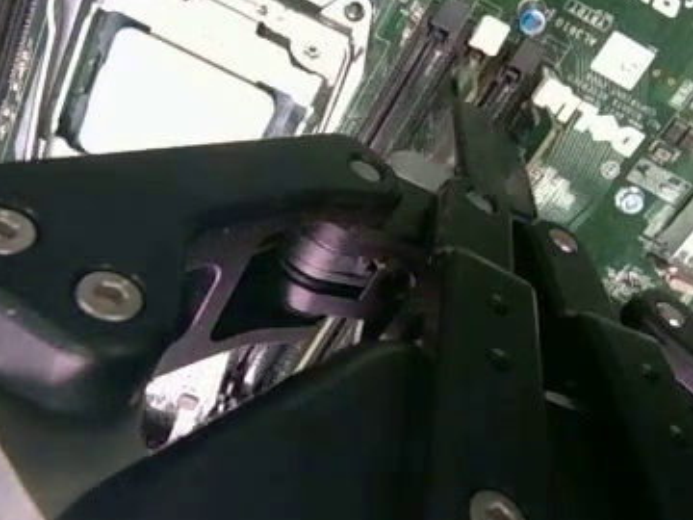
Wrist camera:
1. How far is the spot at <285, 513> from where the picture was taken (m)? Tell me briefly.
Seen from the camera, the spot at <285, 513> lies at a depth of 0.07 meters.
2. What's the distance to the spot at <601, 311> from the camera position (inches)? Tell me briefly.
In this image, the depth of the spot at <601, 311> is roughly 5 inches.
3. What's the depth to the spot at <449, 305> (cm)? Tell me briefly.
The spot at <449, 305> appears at a camera distance of 9 centimeters.
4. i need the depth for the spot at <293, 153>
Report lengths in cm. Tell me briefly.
The z-distance from the camera to the spot at <293, 153> is 11 centimeters.
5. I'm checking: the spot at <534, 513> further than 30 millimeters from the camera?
yes
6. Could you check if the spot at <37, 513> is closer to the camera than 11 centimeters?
yes
